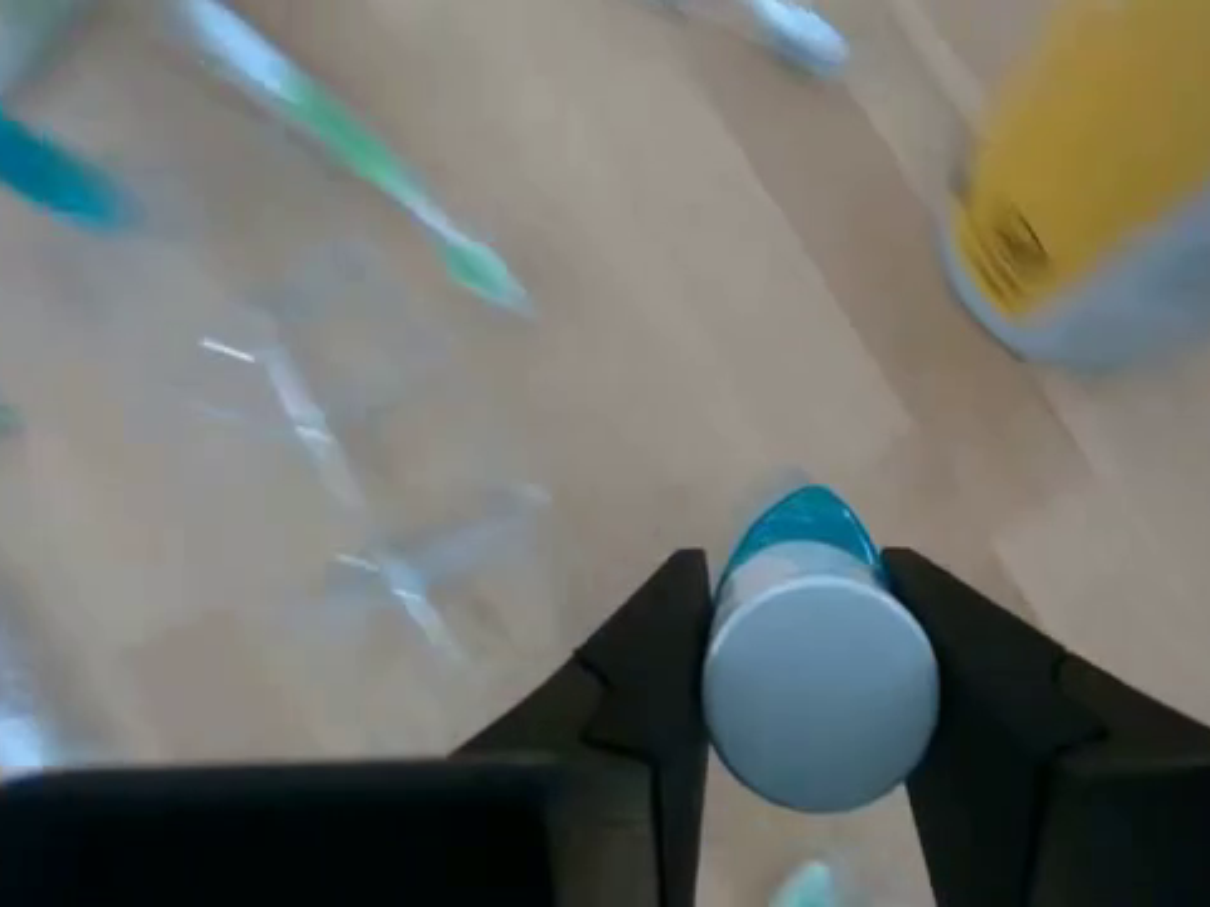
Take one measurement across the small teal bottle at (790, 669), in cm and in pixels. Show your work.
True size ≈ 2.1 cm
Opposite edges: (706, 718), (903, 605)
Size in pixels = √((903 − 706)² + (718 − 605)²) = 227 px
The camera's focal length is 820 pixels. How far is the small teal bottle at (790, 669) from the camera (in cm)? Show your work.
Distance = focal length × true size / size in pixels = 820 × 2.1 / 227 = 7.6 cm
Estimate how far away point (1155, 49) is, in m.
0.17
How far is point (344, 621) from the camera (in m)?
0.28
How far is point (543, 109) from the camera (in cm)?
31.2
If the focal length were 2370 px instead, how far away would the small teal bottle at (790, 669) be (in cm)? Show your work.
Distance = focal length × true size / size in pixels = 2370 × 2.1 / 227 = 21.9 cm
